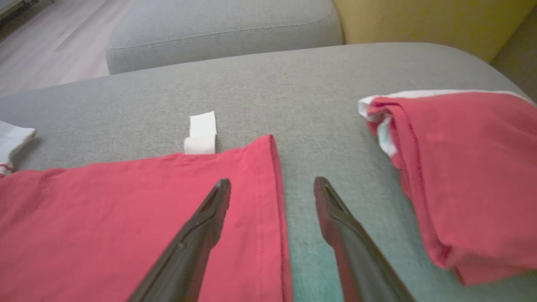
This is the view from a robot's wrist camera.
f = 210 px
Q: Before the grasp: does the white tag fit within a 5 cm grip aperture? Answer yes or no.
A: Yes
